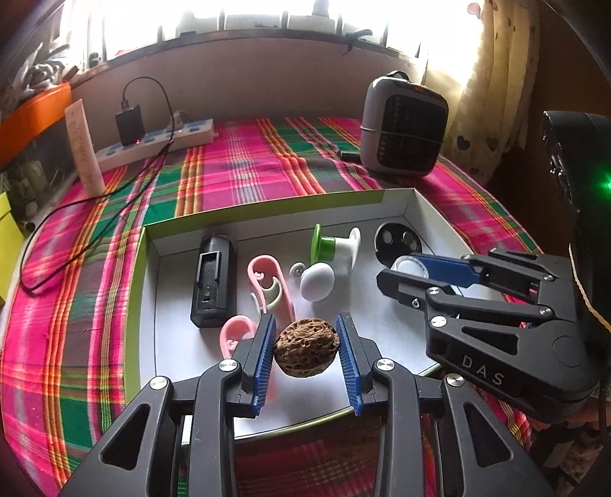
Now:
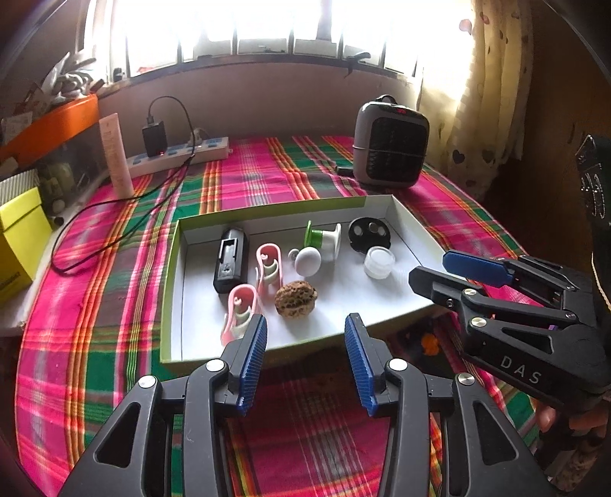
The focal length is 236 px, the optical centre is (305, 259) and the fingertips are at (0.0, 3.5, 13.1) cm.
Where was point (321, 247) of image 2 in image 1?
[333, 260]
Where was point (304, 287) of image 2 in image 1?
[322, 337]
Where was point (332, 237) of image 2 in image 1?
[349, 247]
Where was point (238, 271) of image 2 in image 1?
[223, 301]
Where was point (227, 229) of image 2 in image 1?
[208, 237]
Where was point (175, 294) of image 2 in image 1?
[142, 328]
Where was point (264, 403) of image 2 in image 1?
[271, 476]
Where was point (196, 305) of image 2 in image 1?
[172, 343]
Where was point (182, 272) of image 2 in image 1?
[153, 296]
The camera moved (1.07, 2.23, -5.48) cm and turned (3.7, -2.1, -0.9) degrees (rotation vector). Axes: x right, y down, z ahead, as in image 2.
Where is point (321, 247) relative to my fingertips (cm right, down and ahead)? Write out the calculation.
Match in image 1: (333, 260)
Lens distortion: small
Without the rotation = (333, 260) rotated by (-3.7, 2.1, 0.9) degrees = (342, 276)
Parallax in y = 276 - 247 = 29 px
Pixels from centre = 276 - 259 = 17 px
Depth = (focal length · move down - pixels from centre · move ahead) / parallax = (236 · 2.23 - 17 · (-5.48)) / 29 = (526.28 - (-93.16)) / 29 = 619.44 / 29 = 21.4 cm
Right of the camera = (x - centre x) · depth / focal length = (321 - 305) · 21.4 / 236 = 1.5 cm
Down from the camera = (y - centre y) · depth / focal length = (247 - 259) · 21.4 / 236 = -1.1 cm
From the fingertips = (right, down, depth) - fingertips = (1.5, -1.1, 21.4) - (0.0, 3.5, 13.1) = (1.5, -4.6, 8.3) cm
Between the fingers? no
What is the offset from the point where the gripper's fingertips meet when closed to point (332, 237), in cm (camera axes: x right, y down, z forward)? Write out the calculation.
Match in image 1: (349, 247)
Lens distortion: small
Without the rotation = (349, 247) rotated by (-3.7, 2.1, 0.9) degrees = (358, 263)
Parallax in x = 358 - 332 = 26 px
Pixels from centre = 358 - 305 = 53 px
Depth = (focal length · move right - pixels from centre · move ahead) / parallax = (236 · 1.07 - 53 · (-5.48)) / 26 = (252.52 - (-290.44)) / 26 = 542.96 / 26 = 20.9 cm
Right of the camera = (x - centre x) · depth / focal length = (332 - 305) · 20.9 / 236 = 2.4 cm
Down from the camera = (y - centre y) · depth / focal length = (237 - 259) · 20.9 / 236 = -1.9 cm
From the fingertips = (right, down, depth) - fingertips = (2.4, -1.9, 20.9) - (0.0, 3.5, 13.1) = (2.4, -5.4, 7.8) cm
Between the fingers? no
